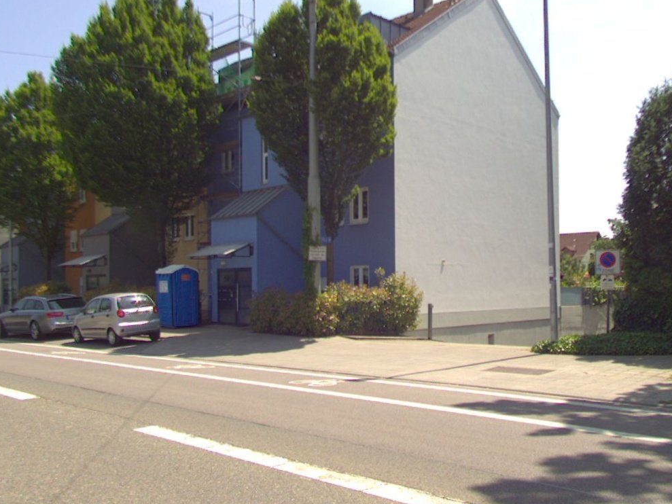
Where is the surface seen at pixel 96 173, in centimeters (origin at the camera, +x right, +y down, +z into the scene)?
(-898, -288, 2655)

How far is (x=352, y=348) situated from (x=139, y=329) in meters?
6.85

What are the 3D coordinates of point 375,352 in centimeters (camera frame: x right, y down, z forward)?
(100, 243, 1674)

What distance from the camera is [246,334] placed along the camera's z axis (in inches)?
884

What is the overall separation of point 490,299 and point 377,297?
751 cm

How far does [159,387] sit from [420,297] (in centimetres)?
1326

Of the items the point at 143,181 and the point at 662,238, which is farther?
the point at 143,181

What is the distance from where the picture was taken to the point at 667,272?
14.7 m

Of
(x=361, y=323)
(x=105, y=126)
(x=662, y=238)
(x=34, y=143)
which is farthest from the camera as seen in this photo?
(x=34, y=143)

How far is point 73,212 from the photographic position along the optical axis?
41.3m

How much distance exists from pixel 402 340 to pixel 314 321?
115 inches

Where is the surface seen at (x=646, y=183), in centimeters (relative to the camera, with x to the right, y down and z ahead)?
(675, -144, 1429)

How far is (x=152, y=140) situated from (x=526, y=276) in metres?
16.1

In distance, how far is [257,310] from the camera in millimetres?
21822

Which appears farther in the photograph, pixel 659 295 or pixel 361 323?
pixel 361 323

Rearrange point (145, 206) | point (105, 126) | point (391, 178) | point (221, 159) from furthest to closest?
point (221, 159), point (145, 206), point (105, 126), point (391, 178)

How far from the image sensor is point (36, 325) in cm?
2377

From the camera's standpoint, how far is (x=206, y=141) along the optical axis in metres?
29.3

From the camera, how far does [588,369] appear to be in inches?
468

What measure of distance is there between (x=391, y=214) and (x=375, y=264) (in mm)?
1795

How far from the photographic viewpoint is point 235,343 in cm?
1988

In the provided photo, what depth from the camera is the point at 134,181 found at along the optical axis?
86.6 ft
